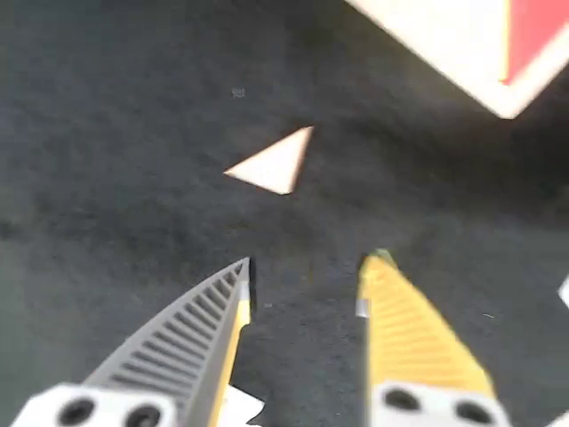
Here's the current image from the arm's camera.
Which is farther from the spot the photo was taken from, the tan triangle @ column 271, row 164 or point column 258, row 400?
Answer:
Point column 258, row 400
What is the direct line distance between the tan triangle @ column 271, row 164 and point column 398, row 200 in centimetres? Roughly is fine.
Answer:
7 cm
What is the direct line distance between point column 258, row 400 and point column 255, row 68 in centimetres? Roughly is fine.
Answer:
23 cm
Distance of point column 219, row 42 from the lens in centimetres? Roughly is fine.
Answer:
21 cm
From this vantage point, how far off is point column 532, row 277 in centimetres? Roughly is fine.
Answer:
22 cm
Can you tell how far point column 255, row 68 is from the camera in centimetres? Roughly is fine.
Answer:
21 cm
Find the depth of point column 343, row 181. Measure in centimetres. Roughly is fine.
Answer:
22 cm
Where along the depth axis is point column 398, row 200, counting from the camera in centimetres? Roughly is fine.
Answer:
22 cm
